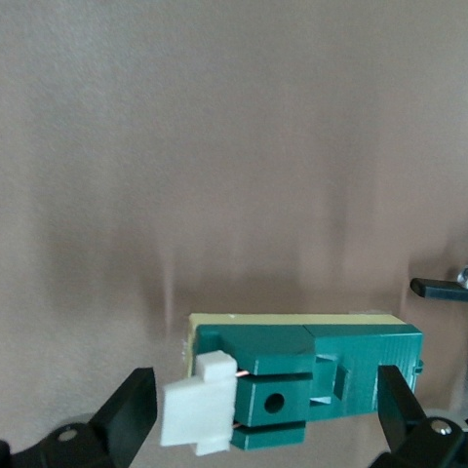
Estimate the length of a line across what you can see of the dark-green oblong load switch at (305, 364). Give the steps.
Actual span ~ 5.2 cm
Edges: (305, 315), (305, 425)
Span in pixels = 425 - 315 = 110 px
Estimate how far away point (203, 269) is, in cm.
18.1
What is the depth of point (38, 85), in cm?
14.6
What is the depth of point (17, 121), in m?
0.145
